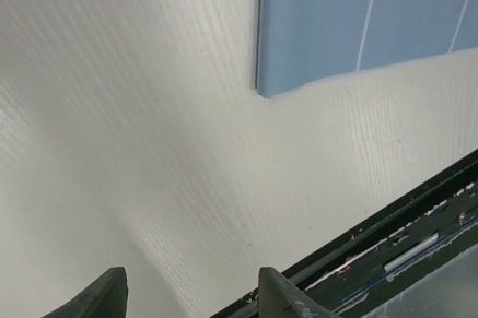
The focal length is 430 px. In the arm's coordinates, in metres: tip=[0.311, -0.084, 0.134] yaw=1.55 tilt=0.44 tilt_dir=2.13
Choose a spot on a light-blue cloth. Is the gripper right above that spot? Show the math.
Light-blue cloth: at (339, 15)
Spot straight below the gripper: (111, 131)
Error right in the image: about 0.143 m
Error up in the image: about 0.049 m
Image right, in the arm's axes = (cos(yaw), sin(yaw)) = (cos(1.55), sin(1.55)) = (0.021, 1.000)
Image up, in the arm's axes = (-sin(yaw), cos(yaw)) = (-1.000, 0.021)
Move = error right * image right + error up * image up = 0.143 * (0.021, 1.000) + 0.049 * (-1.000, 0.021) = (-0.046, 0.144) m
New position = tip + move = (0.311, -0.084) + (-0.046, 0.144) = (0.265, 0.060) m
Distance to move = sqrt((-0.046)^2 + 0.144^2) = 0.151 m
Lined up (within 0.02 m)? 0.151 >= 0.02, so no
